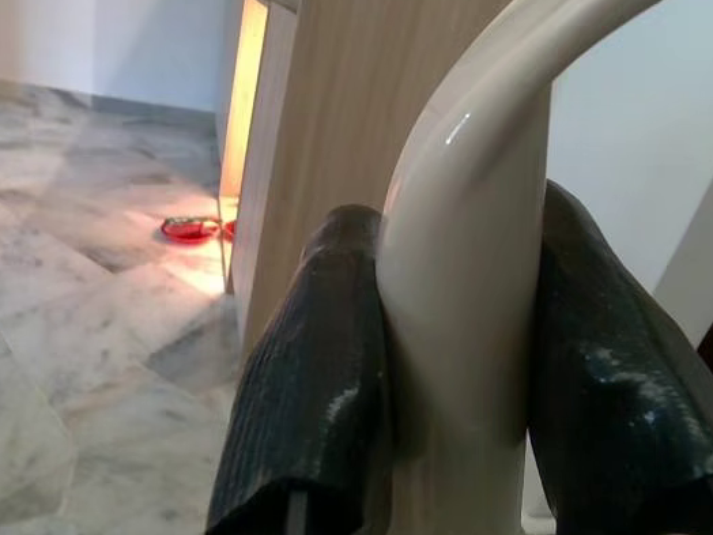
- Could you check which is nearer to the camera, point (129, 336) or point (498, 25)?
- Point (498, 25).
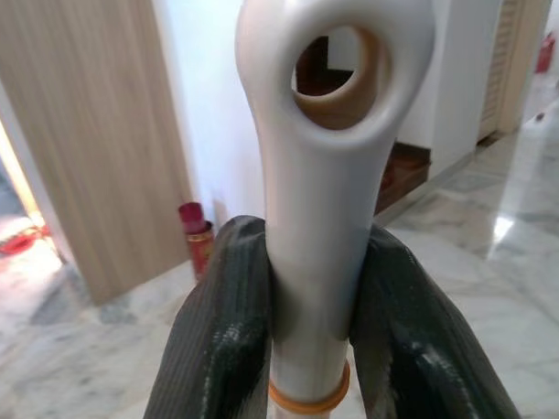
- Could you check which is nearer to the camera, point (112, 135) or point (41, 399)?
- Point (41, 399).
